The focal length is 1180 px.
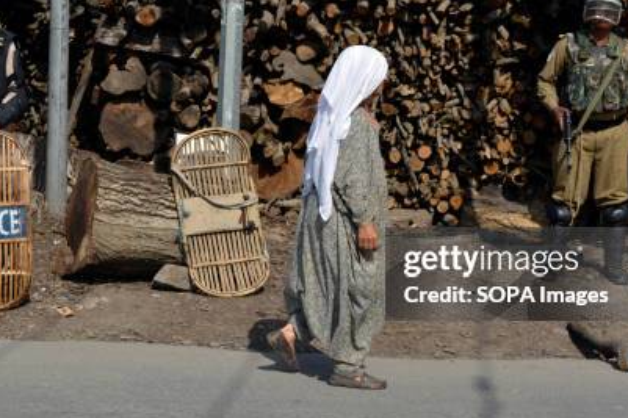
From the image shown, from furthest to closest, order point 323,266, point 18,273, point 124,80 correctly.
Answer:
point 124,80 → point 18,273 → point 323,266

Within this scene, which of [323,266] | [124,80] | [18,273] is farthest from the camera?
[124,80]

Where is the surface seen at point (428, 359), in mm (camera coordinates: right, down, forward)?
(664, 872, 6923)

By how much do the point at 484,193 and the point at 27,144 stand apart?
3.88 metres

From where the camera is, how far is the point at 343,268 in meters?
5.99

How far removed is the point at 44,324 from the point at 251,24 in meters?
3.51

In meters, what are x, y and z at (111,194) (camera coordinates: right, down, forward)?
(-1.39, -0.10, 8.13)

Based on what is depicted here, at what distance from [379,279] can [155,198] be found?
107 inches

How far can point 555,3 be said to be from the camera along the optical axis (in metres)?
9.75

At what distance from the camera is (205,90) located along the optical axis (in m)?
9.74

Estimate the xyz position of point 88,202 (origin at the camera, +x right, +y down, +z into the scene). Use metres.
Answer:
(-1.55, -0.04, 8.10)

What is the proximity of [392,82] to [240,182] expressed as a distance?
2.36 m

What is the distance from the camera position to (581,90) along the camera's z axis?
805 cm

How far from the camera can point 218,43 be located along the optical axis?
9746 mm

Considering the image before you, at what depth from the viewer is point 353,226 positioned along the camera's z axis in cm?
600

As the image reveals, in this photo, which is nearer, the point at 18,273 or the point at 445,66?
the point at 18,273

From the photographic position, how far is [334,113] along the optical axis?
5934 mm

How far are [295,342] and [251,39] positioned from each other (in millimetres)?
3620

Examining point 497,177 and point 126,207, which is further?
point 497,177

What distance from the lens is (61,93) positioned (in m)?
8.89

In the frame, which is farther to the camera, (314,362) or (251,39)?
(251,39)

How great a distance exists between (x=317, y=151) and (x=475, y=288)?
267 centimetres

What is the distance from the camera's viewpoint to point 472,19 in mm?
10162
